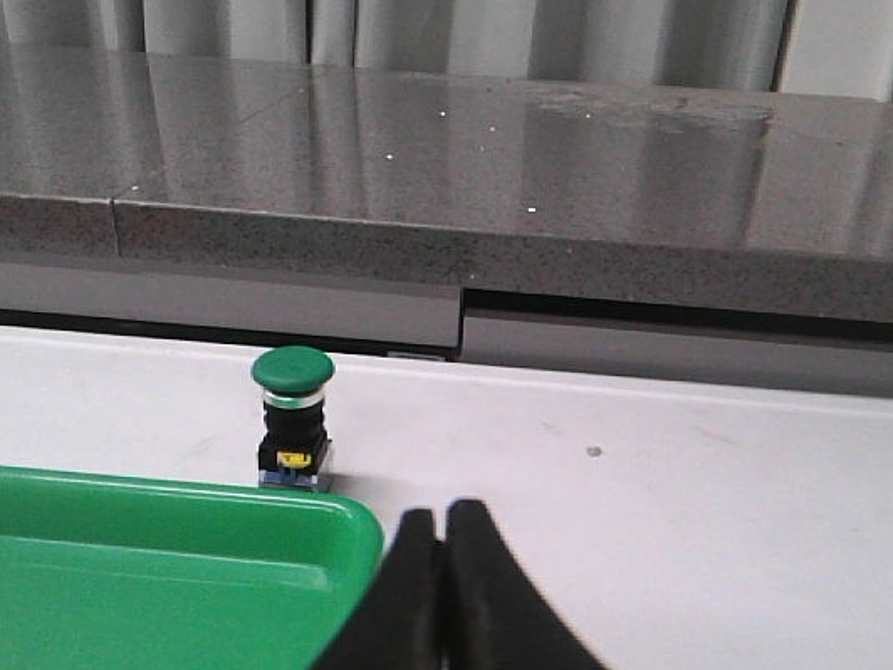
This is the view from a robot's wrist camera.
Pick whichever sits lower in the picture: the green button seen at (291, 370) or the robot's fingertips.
The robot's fingertips
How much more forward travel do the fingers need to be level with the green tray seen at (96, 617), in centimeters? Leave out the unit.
18.0
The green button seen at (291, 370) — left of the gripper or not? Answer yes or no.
Yes
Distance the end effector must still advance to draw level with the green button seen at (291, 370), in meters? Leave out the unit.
0.254
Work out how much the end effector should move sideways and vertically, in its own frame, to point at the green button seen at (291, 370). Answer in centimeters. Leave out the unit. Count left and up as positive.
[7.2, -7.5]
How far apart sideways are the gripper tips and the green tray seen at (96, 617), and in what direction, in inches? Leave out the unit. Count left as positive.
5.6
